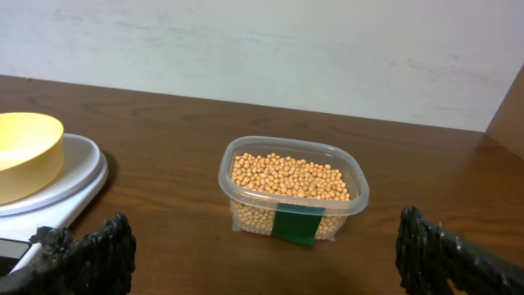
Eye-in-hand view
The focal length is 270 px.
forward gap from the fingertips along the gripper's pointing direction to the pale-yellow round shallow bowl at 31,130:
0.206 m
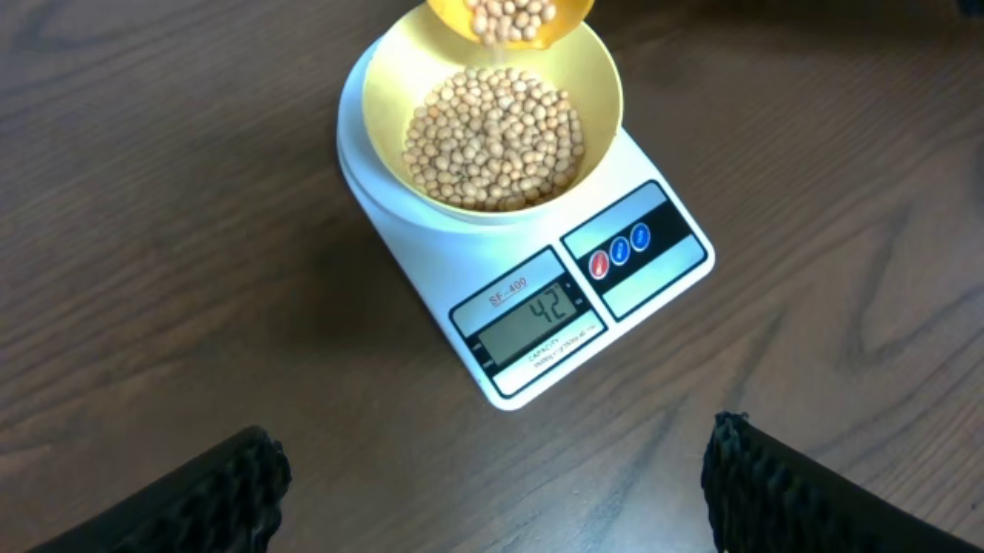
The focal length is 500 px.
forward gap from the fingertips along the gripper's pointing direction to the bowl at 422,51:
0.209 m
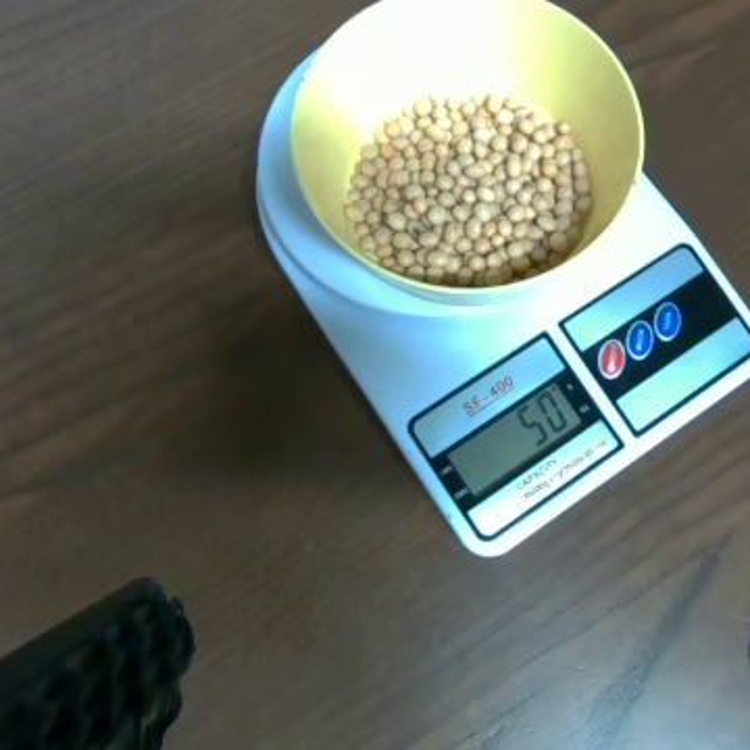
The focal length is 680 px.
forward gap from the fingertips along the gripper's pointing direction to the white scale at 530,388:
0.169 m
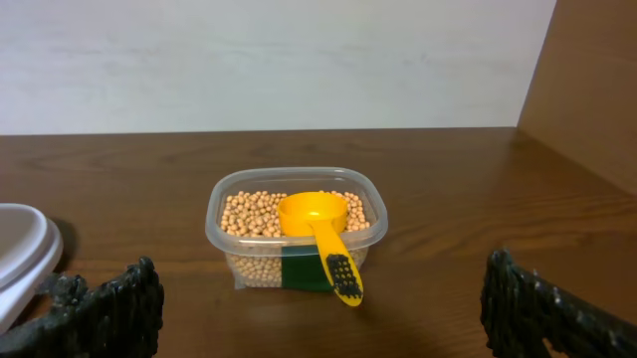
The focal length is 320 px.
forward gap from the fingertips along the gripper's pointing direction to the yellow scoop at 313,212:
0.205 m
